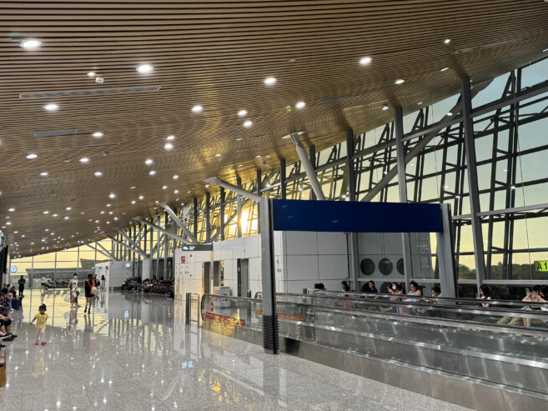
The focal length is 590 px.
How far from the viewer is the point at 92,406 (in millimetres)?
6868

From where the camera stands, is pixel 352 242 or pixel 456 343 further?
pixel 352 242

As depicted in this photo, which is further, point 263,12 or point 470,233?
point 470,233

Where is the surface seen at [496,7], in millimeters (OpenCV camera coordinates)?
(3070, -2736, 7941)

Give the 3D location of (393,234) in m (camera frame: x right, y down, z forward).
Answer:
(3.56, 0.85, 17.67)

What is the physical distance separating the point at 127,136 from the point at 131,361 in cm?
539

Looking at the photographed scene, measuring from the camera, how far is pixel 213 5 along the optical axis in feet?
20.4

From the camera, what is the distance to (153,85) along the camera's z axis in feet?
30.5

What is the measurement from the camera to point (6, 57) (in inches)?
285

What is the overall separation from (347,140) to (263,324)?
8.83m

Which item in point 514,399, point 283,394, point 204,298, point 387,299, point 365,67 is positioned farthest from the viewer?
point 204,298

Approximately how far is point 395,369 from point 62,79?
619cm

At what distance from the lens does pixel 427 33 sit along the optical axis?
342 inches

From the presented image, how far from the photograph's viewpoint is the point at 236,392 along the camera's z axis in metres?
7.43

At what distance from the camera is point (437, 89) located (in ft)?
46.8

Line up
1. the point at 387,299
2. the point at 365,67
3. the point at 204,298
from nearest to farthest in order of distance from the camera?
the point at 365,67 < the point at 387,299 < the point at 204,298

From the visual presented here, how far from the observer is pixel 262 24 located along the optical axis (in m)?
7.01

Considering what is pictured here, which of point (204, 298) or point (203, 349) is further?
point (204, 298)

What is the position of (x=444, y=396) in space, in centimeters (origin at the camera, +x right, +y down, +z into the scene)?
(197, 219, 697)

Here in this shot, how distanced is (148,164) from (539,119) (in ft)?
37.5

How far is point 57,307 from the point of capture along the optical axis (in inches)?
1130

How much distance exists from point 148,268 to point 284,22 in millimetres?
44936

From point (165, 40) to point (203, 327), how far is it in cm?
1061
